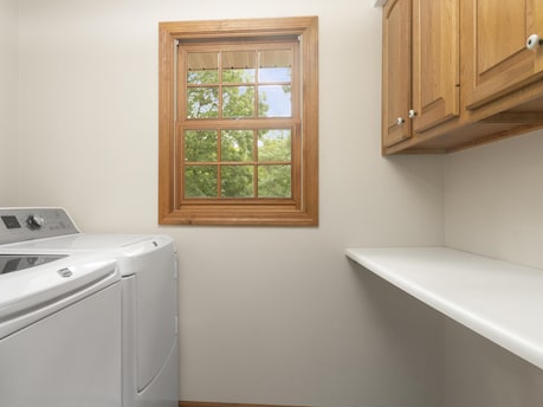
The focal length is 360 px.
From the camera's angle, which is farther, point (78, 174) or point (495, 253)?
point (78, 174)

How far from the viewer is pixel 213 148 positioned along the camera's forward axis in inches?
83.1

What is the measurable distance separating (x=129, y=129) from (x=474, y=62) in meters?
1.65

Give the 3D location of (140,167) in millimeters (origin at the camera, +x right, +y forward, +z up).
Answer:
(-756, 1981, 206)

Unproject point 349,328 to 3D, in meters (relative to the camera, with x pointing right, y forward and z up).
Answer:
(0.42, 1.99, -0.68)

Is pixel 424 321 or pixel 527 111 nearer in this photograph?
pixel 527 111

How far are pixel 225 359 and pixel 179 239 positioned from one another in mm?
719

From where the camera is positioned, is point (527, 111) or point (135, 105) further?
point (135, 105)

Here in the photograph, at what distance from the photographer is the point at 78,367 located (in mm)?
876

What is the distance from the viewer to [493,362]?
5.20 ft

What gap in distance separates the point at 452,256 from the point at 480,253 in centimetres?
13

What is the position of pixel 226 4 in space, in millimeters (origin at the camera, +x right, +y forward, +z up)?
(-258, 1999, 1111)

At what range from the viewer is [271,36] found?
6.76ft

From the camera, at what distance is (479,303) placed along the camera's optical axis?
926mm

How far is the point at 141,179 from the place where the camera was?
1981 mm

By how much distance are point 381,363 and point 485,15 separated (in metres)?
1.66

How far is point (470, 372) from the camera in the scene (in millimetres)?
1773

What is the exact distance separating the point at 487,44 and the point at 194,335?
1.82 metres

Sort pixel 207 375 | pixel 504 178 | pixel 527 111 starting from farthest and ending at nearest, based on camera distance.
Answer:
pixel 207 375
pixel 504 178
pixel 527 111

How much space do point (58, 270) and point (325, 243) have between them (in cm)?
142

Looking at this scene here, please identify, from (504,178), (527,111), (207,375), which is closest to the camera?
(527,111)

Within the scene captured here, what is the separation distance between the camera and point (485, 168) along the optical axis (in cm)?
169

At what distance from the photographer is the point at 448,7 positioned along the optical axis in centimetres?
132
